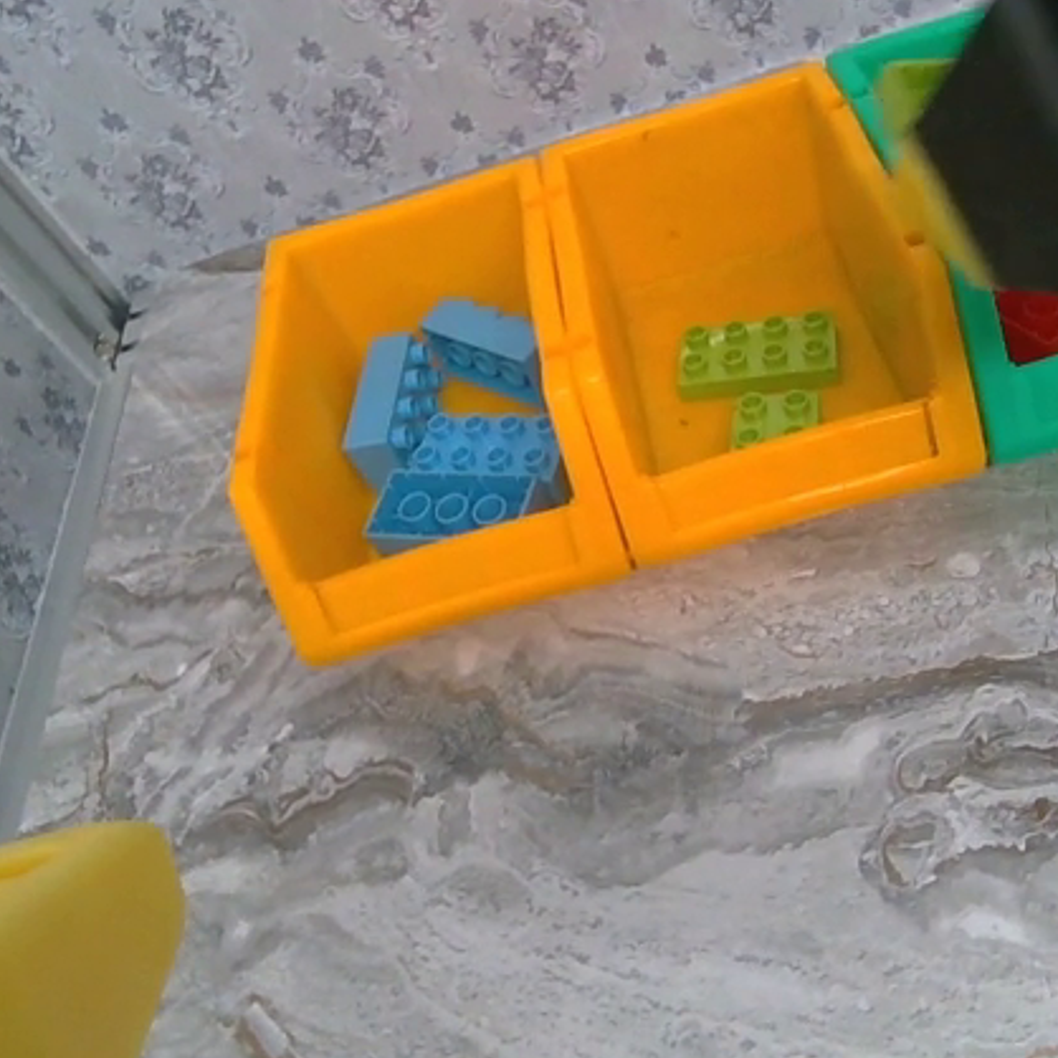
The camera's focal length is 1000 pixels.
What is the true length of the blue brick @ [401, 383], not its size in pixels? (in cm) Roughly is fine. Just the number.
7

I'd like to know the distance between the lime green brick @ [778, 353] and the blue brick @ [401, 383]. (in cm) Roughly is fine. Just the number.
16

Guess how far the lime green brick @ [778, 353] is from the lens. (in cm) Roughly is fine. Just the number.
39

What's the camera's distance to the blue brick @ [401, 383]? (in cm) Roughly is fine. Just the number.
41

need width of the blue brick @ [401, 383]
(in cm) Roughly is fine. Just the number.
3

